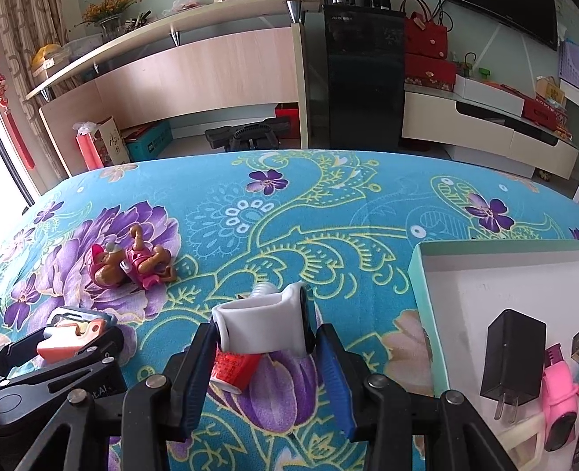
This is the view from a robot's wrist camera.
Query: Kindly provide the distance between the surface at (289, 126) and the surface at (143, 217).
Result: Approximately 1066 millimeters
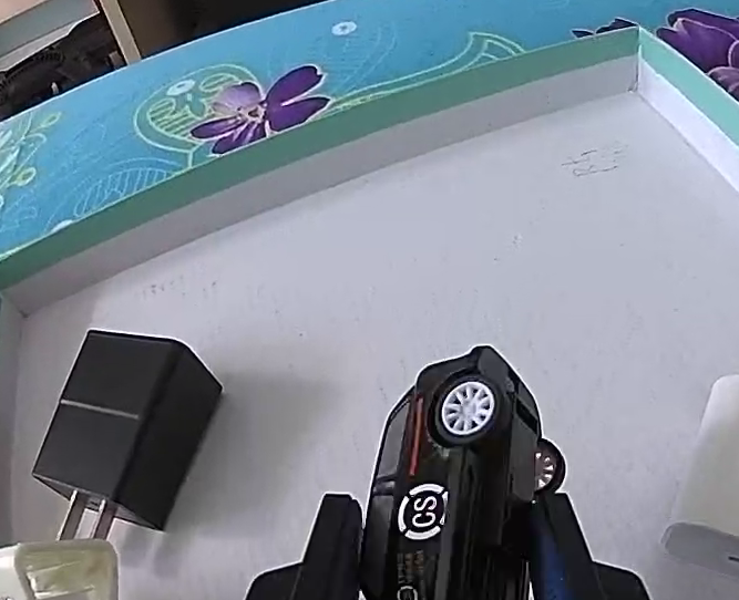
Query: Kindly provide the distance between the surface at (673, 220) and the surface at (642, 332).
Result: Approximately 51 millimeters
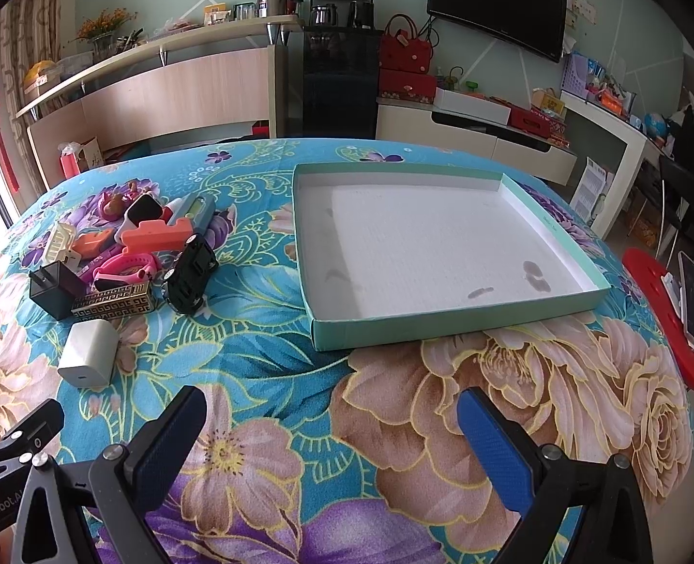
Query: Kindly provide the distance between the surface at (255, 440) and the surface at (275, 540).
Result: Approximately 57 millimeters
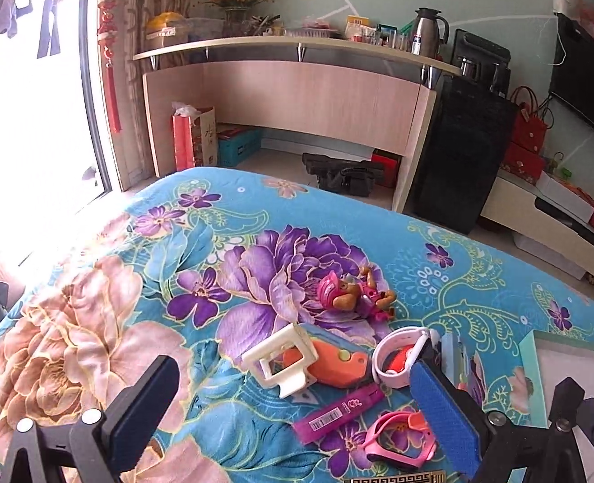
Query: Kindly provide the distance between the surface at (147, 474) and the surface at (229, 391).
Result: Approximately 102 millimeters
